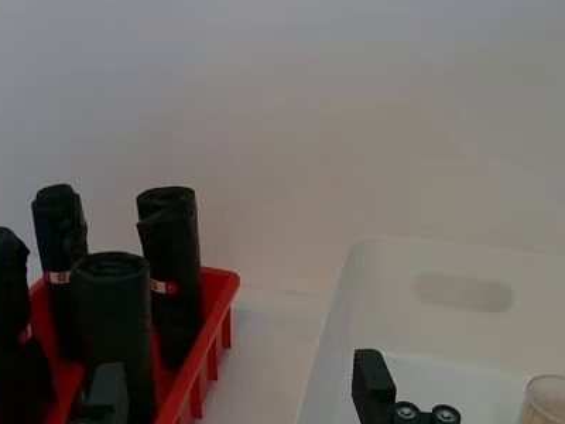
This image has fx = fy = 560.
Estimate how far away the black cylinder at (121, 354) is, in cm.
34.6
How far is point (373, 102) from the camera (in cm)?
51.6
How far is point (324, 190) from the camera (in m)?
0.563
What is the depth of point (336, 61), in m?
0.511
